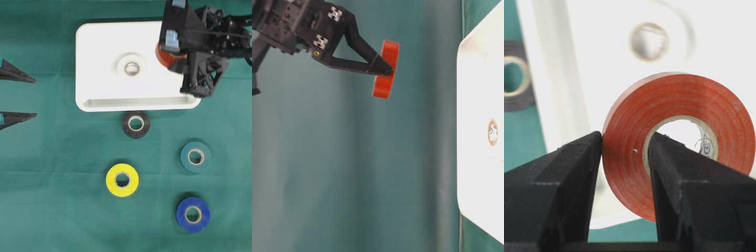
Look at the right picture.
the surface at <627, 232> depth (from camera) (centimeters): 34.4
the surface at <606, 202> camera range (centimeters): 32.1
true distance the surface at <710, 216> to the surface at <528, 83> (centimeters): 26.9
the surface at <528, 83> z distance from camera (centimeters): 31.5
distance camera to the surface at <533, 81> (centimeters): 31.5
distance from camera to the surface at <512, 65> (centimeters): 32.9
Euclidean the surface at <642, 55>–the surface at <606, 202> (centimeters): 14.3
